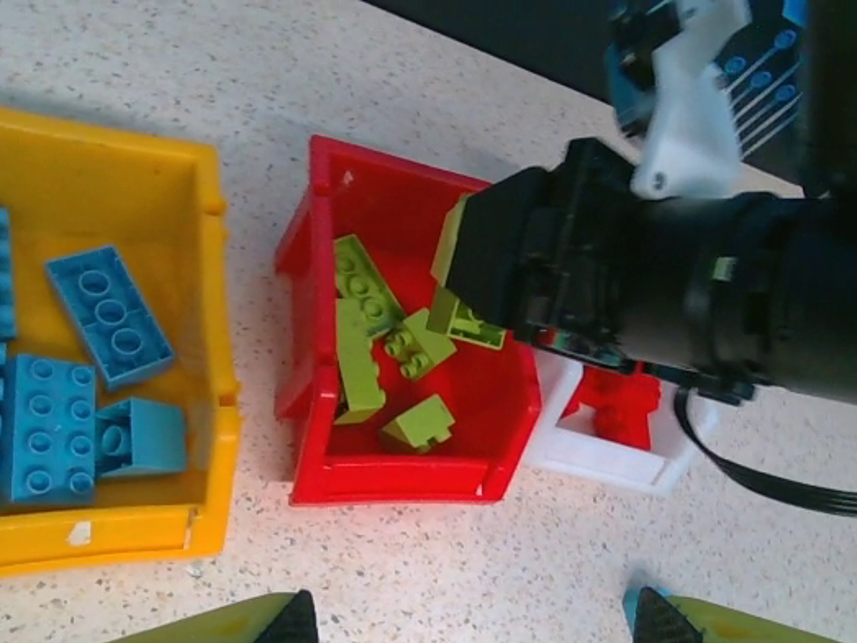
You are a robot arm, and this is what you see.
Q: how long the blue lego at pixel (125, 340) is? Reply in plain English.
A: It measures roughly 67 millimeters.
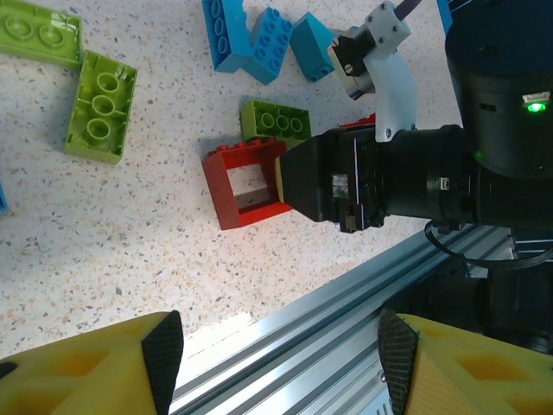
Q: how long the green lego at pixel (98, 123) is? Reply in plain English.
A: It measures roughly 66 millimeters.
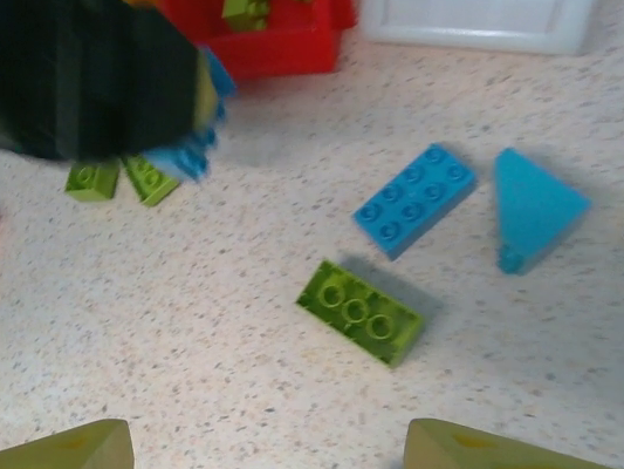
Q: how long the light blue brick at pixel (431, 187) is? Reply in plain English.
A: It measures roughly 62 millimeters.
